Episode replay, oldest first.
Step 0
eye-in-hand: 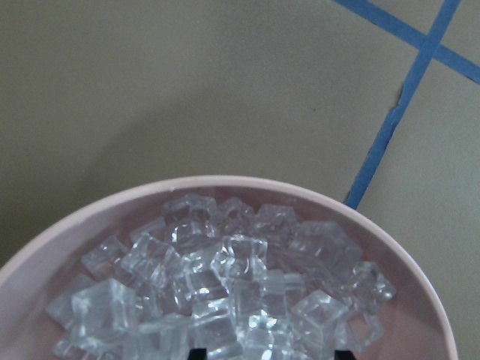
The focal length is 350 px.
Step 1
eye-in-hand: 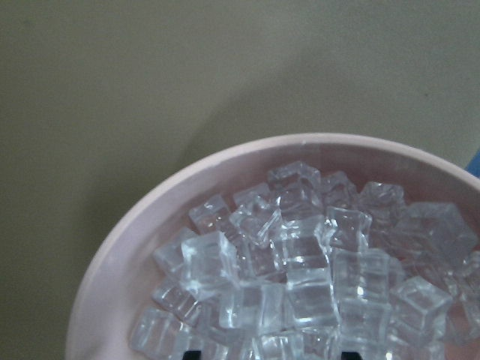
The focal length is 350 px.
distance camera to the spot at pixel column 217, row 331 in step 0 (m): 0.16
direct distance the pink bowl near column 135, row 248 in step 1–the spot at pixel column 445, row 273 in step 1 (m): 0.14
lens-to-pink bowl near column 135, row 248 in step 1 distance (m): 0.16
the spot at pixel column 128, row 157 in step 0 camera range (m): 0.21
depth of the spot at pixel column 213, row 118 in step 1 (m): 0.22
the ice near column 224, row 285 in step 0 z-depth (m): 0.16
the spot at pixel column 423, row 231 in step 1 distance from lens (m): 0.15
